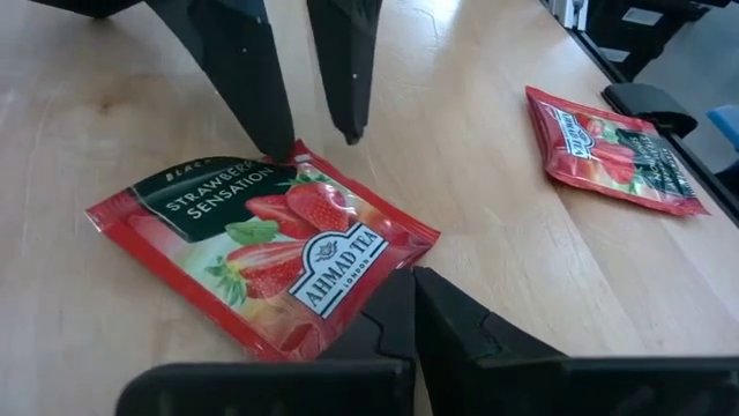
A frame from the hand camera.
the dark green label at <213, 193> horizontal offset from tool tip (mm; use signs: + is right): -58
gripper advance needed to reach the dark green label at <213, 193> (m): 0.01
